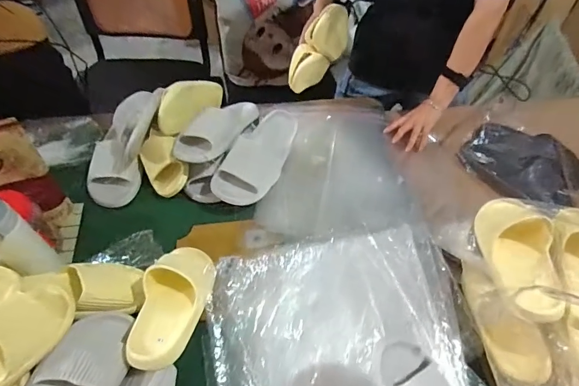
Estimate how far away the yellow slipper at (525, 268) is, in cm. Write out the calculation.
Opposite edges: (510, 199), (530, 319)
Actual span across the view ~ 19.4 cm
Apparent span = sqrt((530 - 510)**2 + (319 - 199)**2) = 122 px
Focal length ~ 380 px
Depth = focal length * actual span / apparent span = 380 * 19.4 / 122 = 60.4 cm
